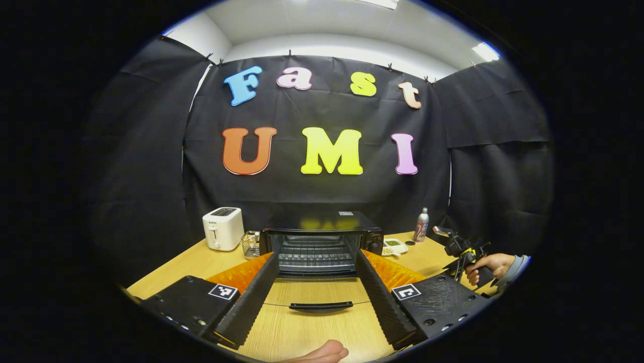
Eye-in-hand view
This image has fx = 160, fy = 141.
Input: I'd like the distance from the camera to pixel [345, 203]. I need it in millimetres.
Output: 842 millimetres
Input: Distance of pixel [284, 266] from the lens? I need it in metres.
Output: 0.40 metres
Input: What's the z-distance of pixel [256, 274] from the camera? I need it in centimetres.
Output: 9 centimetres
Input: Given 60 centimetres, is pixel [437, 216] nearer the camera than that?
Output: No
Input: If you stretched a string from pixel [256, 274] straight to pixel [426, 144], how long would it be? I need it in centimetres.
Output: 114 centimetres
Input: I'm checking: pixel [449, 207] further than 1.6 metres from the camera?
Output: No
